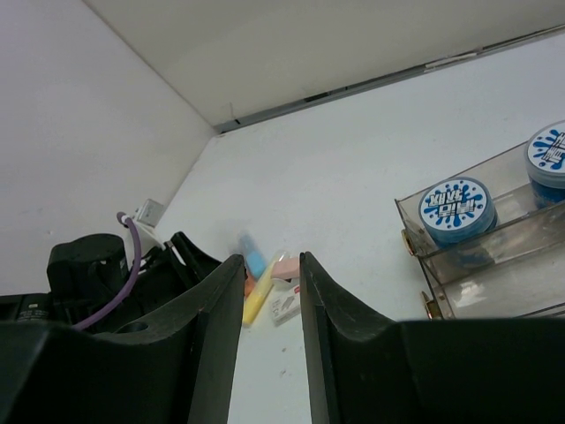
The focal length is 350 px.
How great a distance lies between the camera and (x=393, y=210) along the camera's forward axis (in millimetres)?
456

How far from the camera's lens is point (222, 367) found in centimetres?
9.7

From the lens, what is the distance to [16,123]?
0.679 meters

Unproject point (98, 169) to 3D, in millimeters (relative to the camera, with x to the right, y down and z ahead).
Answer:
(-424, -104, 790)

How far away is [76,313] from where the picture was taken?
354mm

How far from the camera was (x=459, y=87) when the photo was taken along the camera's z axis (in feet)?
1.715

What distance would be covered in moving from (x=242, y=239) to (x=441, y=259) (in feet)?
1.168

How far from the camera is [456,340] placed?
0.032m

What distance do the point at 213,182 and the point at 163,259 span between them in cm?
41.4

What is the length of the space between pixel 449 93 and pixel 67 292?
57.0cm

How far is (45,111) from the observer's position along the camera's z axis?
2.346 feet

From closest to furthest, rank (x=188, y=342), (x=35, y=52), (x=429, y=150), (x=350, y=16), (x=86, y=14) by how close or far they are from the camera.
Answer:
(x=188, y=342) → (x=429, y=150) → (x=350, y=16) → (x=35, y=52) → (x=86, y=14)

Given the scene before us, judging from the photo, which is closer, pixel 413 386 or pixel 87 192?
pixel 413 386

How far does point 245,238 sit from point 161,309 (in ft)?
1.686

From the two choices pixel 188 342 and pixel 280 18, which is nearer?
pixel 188 342

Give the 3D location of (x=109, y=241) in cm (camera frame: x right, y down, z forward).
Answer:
(-18.1, 2.8, 36.1)

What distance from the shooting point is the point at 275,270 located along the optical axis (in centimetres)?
47.4

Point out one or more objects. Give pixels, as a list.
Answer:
- clear compartmented tray [494, 265]
